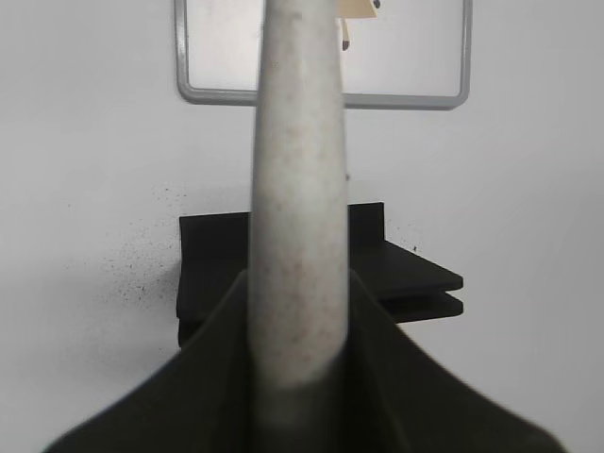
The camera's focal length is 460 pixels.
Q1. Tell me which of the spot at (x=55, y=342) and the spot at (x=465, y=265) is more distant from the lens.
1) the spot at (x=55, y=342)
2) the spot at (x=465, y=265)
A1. 2

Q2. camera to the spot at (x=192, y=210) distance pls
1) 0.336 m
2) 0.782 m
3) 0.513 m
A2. 1

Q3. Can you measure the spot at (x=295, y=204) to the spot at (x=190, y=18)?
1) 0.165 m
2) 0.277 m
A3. 2

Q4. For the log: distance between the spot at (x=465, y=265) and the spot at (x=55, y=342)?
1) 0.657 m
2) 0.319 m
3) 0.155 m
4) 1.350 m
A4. 2

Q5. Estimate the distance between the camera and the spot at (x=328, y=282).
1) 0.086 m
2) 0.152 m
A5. 1

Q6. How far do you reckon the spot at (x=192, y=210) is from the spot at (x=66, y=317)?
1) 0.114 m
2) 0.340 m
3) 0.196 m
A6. 1

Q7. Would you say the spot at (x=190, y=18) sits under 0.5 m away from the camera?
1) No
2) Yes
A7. 2

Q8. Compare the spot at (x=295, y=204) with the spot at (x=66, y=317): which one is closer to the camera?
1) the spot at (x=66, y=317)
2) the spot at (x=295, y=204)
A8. 2

